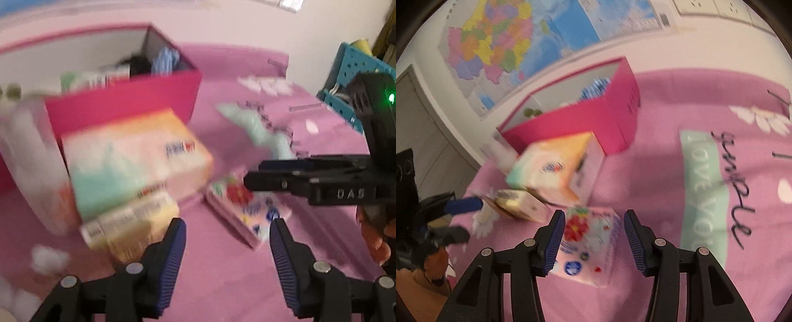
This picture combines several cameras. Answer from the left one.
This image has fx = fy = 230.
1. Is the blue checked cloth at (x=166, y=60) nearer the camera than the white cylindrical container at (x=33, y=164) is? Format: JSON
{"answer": false}
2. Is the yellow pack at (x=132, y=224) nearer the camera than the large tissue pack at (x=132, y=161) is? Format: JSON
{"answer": true}
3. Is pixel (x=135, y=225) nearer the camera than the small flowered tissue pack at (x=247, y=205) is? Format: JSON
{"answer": true}
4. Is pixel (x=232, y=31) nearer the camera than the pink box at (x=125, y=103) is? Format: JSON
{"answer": false}
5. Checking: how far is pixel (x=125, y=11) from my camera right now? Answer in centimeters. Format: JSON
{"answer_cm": 30.7}
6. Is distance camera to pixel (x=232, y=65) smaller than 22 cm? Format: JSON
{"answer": false}
